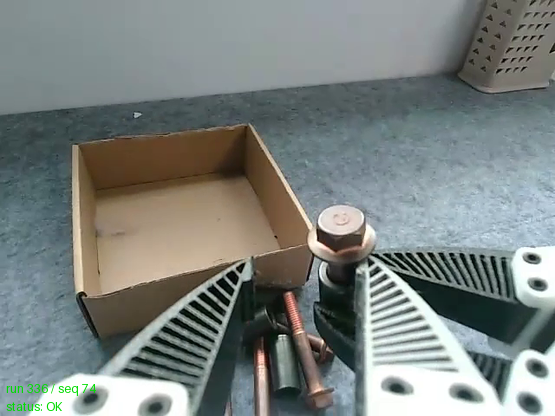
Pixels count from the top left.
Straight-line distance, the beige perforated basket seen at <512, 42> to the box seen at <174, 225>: 514 millimeters.
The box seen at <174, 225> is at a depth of 317 millimeters.
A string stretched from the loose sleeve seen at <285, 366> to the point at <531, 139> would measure 416 millimeters.
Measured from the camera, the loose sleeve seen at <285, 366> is 231 millimeters away.
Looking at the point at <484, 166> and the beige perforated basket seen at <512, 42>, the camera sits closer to the point at <484, 166>.
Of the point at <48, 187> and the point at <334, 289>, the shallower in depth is the point at <334, 289>.
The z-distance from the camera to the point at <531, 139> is 465 millimeters.
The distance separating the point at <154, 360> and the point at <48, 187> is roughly 310 millimeters.
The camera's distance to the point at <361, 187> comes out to 373 millimeters.
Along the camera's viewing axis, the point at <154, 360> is 85 millimeters out.
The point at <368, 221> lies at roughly 341 millimeters from the camera.
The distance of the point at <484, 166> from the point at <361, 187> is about 147 millimeters.
